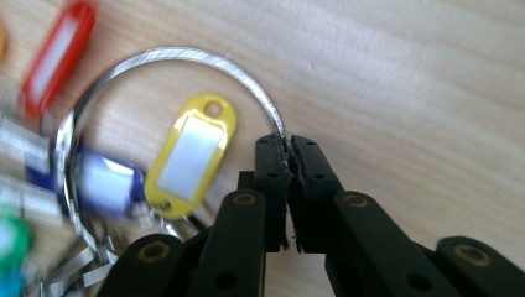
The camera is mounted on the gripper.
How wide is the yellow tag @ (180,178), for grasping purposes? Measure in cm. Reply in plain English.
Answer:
The real width of the yellow tag @ (180,178) is roughly 2.3 cm.
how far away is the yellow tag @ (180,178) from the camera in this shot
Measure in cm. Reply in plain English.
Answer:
Measured from the camera, the yellow tag @ (180,178) is 10.7 cm away.
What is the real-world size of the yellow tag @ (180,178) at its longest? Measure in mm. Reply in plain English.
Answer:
The longest side of the yellow tag @ (180,178) is approximately 53 mm.
